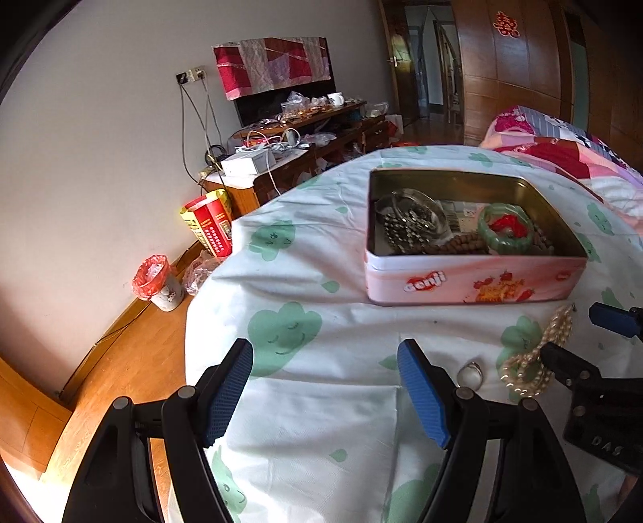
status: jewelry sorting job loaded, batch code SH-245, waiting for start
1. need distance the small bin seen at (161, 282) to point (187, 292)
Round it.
The vector from the small bin seen at (161, 282) to point (187, 292) has a length of 8 in.
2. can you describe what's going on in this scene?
a tin holding jewelry sits open on a cloth-covered surface, with a string of pearly beads and a ring lying beside it. black gripper jaws with blue pads reach in from the bottom and right edges. behind that is a room with a cluttered wooden desk, a screen partly draped with fabric, and an open doorway.
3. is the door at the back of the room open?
yes, it's open
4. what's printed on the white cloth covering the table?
it has green cloud-like shapes with smiling faces and small green drops.
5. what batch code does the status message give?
SH-245
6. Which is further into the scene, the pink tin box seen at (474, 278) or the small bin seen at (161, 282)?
Between the pink tin box seen at (474, 278) and the small bin seen at (161, 282), the one lying at greater depth is the small bin.
